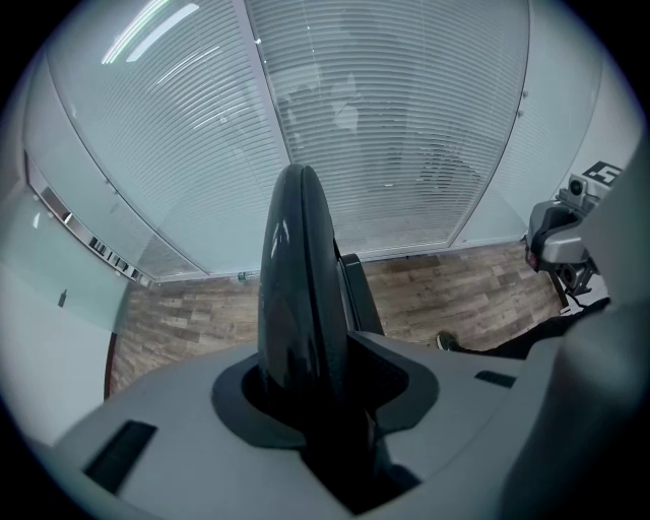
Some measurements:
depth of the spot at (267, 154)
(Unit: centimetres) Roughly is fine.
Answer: 54 cm.
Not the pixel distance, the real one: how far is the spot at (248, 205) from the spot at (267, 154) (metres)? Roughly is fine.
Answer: 0.30 m.
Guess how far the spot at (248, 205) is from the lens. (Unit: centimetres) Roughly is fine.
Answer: 74 cm.
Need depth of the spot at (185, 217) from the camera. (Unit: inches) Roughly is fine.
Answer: 29 in.
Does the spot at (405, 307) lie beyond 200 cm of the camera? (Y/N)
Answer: N.
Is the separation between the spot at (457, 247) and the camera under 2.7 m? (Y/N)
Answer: Y.
